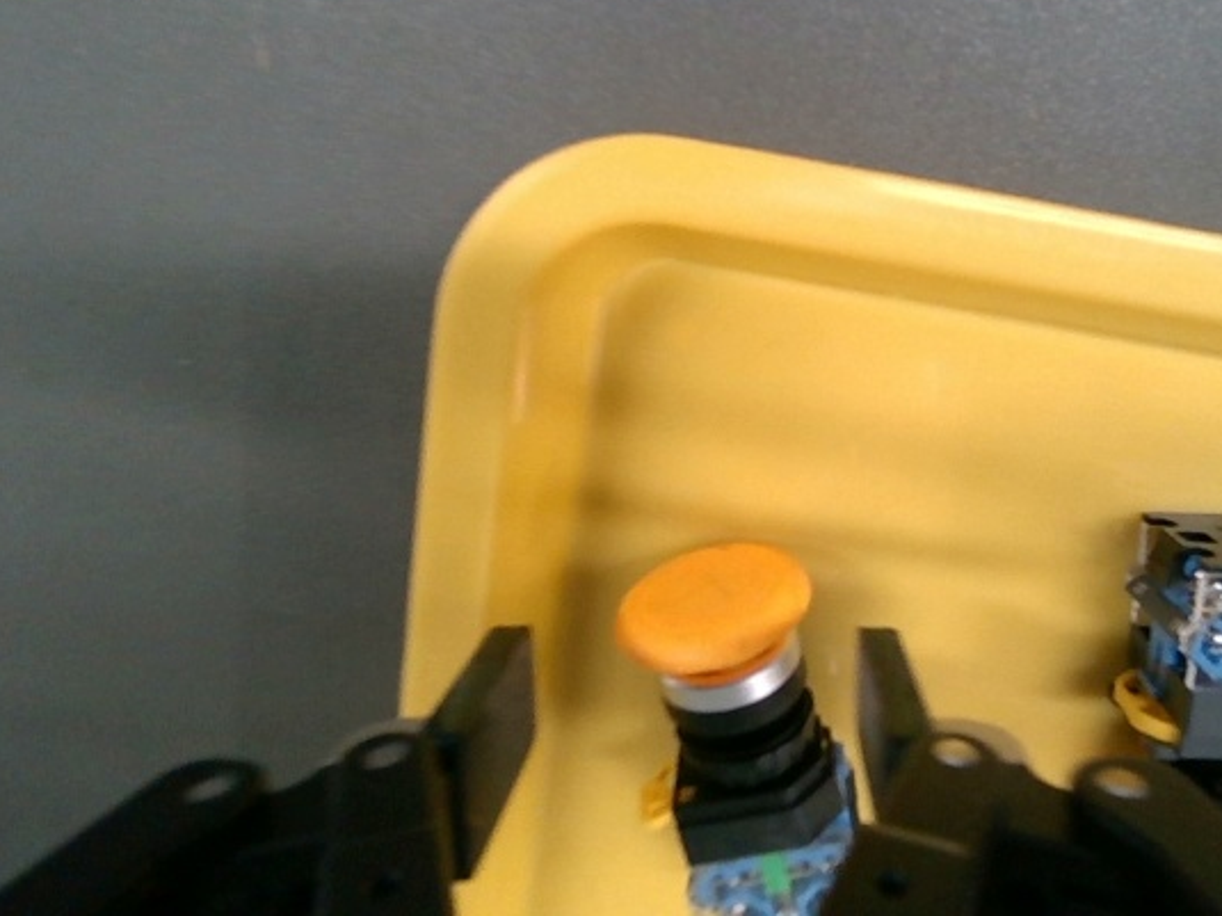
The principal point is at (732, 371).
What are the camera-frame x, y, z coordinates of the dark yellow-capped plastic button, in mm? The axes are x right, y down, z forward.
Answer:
-4, 46, 168
